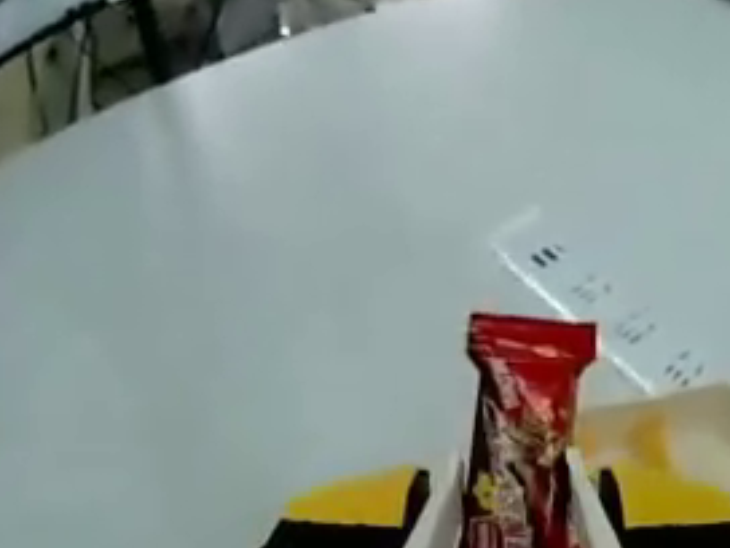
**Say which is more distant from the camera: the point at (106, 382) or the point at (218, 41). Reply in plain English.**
The point at (218, 41).

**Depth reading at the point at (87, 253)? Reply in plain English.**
Somewhere near 45.9 cm.

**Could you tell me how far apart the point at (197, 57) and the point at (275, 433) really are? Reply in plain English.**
263.3 cm or so.

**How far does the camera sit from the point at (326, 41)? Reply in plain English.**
67.7 cm, roughly.

